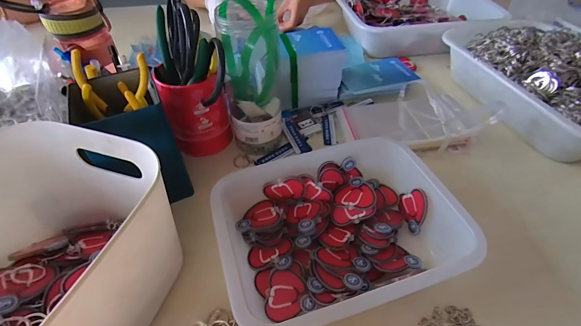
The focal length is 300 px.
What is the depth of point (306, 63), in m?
0.477
